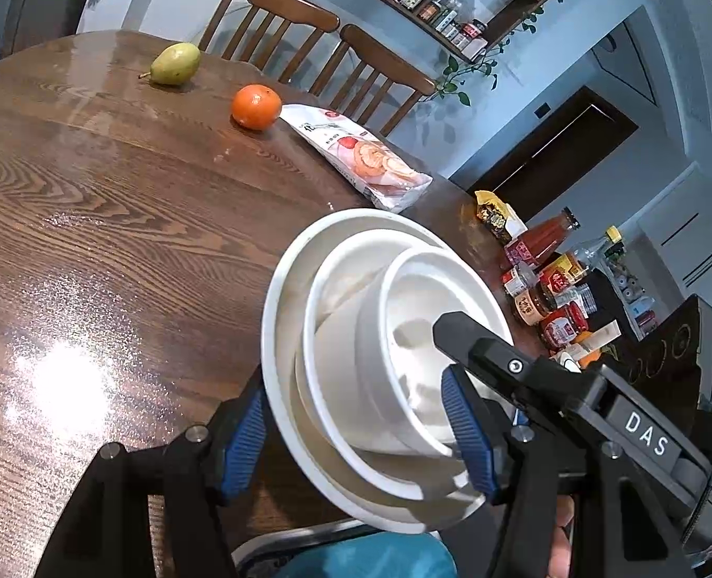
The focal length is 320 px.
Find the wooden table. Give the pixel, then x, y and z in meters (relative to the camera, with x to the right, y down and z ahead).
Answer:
(102, 235), at (-0.166, -0.035, 0.159)

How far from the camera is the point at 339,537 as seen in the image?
13.5 cm

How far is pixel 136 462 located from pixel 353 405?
0.249 feet

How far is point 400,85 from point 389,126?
199mm

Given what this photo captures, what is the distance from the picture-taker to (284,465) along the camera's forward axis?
160 mm

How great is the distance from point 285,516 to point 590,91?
3.86m

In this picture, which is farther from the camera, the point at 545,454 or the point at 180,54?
the point at 180,54

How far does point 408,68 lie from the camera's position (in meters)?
0.94

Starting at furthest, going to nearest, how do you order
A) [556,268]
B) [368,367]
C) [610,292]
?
[610,292] → [556,268] → [368,367]

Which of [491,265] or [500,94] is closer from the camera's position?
[491,265]

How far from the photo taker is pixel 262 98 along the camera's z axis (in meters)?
0.29

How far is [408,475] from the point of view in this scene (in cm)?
10.9

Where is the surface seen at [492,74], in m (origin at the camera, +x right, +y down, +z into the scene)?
(0.575, -0.919, 1.056)

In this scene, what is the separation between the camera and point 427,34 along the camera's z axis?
91.8cm

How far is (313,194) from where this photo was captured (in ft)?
1.07

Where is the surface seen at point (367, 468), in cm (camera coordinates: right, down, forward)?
(0.3, 5.9, 9.3)

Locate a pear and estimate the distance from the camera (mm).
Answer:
(174, 63), 248 mm

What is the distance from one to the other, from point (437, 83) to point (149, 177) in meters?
1.26

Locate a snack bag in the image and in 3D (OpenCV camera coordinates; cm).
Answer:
(358, 156), at (0.3, -15.4, 35.3)

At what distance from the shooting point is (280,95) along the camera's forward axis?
42.7 cm
